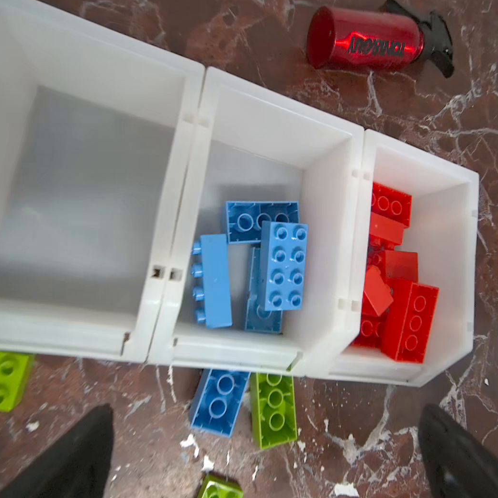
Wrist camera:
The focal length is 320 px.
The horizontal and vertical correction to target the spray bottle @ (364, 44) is 3.8 inches to the right and 4.1 inches up.
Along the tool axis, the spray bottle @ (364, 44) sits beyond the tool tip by 11.0 inches.
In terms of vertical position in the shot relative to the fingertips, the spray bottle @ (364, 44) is further up.
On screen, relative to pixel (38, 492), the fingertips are higher.
